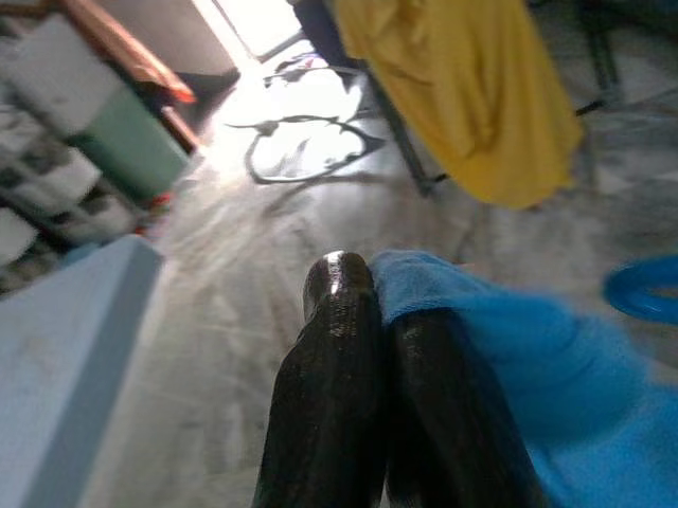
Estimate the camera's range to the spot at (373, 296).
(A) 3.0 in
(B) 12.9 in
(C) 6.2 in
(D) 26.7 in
A
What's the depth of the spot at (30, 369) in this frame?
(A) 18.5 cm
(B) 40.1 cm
B
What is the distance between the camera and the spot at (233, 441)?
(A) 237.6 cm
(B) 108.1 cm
B
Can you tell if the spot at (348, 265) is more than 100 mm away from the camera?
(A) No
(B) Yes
A
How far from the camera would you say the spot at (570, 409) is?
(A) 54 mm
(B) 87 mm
B
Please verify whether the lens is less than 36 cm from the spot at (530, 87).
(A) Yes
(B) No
B
